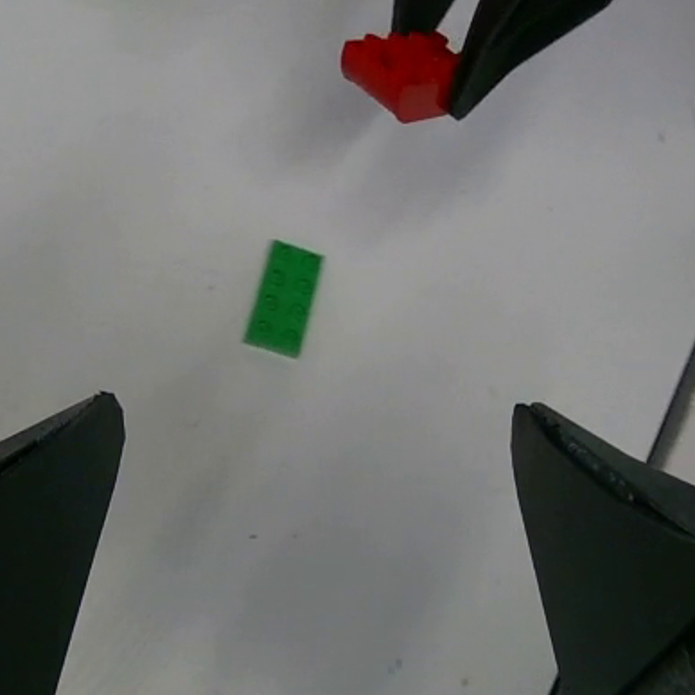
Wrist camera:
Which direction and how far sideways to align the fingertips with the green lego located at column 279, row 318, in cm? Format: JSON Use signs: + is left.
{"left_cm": 3.2}
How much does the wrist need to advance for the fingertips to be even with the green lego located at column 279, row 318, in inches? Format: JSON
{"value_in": 6.9}
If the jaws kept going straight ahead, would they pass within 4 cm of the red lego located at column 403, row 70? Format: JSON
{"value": true}
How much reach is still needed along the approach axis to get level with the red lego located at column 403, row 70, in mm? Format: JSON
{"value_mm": 151}
